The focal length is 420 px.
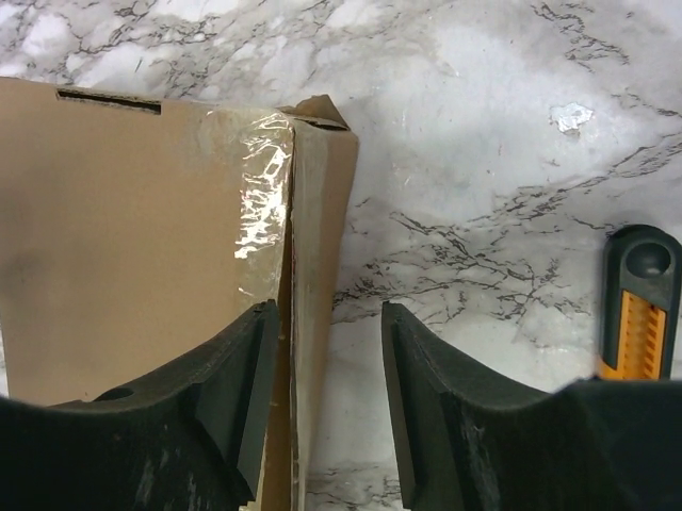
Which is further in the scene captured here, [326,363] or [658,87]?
[326,363]

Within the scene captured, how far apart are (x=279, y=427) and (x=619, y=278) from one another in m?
0.150

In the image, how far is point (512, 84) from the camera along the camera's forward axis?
175mm

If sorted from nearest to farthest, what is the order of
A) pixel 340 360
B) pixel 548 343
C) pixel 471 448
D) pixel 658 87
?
pixel 471 448 < pixel 658 87 < pixel 548 343 < pixel 340 360

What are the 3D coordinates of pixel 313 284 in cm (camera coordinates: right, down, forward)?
(-1.4, 1.2, 18.7)

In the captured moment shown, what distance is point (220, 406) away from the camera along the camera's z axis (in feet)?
0.288

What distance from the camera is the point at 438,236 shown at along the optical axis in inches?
7.89

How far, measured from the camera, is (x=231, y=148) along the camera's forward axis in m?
0.157

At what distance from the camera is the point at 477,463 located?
0.061 metres

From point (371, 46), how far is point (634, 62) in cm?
10.7

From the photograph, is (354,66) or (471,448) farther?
(354,66)

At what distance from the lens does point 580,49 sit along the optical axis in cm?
16.3

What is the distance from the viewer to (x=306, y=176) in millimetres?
160

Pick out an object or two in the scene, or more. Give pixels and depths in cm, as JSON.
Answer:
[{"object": "yellow-and-black utility knife", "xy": [637, 309], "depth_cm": 16.3}]

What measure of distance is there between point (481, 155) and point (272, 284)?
0.107m

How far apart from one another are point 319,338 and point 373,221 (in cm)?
6.4

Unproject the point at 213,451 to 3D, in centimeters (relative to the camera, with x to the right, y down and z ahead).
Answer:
(-2.7, 4.0, 8.5)

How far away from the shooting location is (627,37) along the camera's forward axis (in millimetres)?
157
